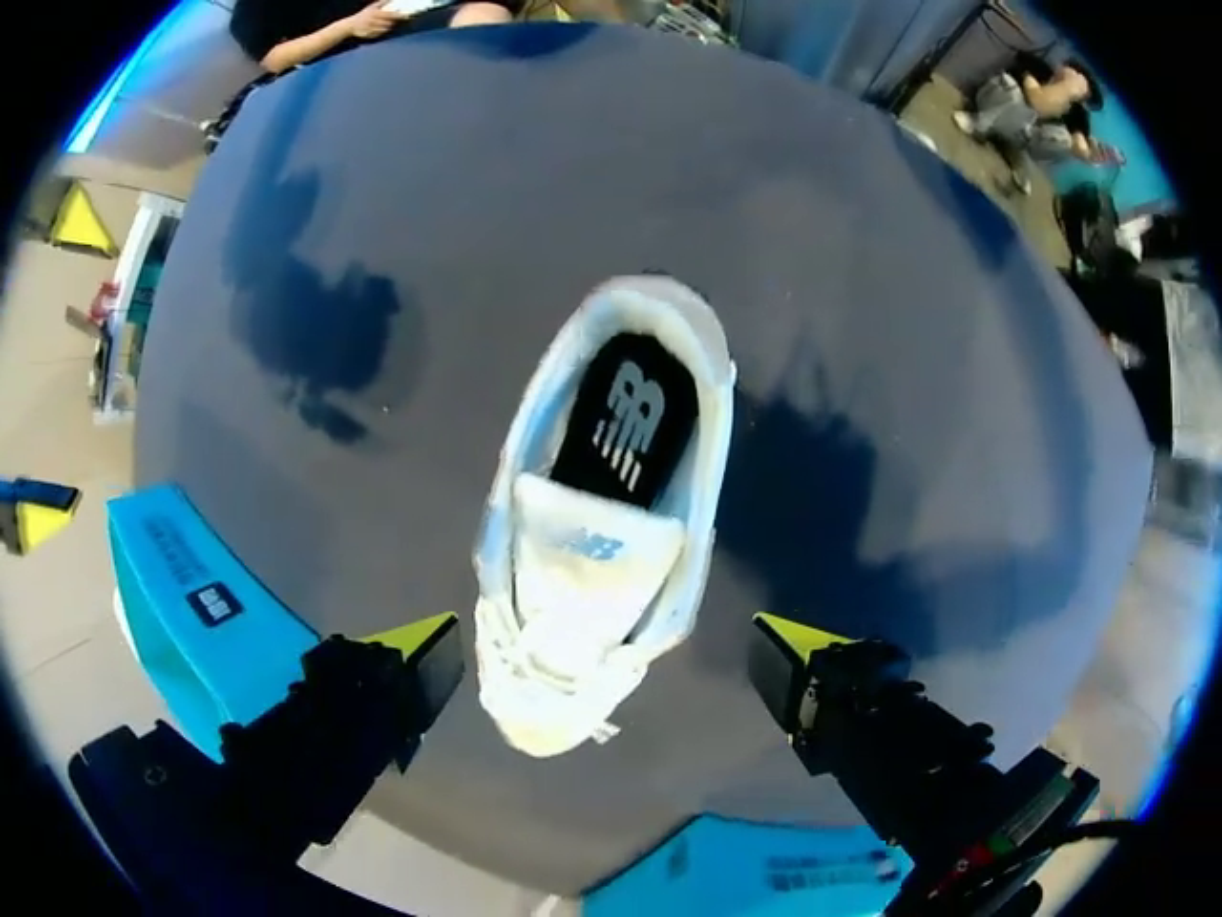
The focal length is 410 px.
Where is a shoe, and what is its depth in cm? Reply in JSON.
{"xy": [596, 533], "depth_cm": 14.6}
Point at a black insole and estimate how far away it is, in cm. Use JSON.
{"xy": [634, 409], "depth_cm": 19.7}
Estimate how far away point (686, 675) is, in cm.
25.7
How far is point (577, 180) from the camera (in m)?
0.224
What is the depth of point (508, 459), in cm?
16.2
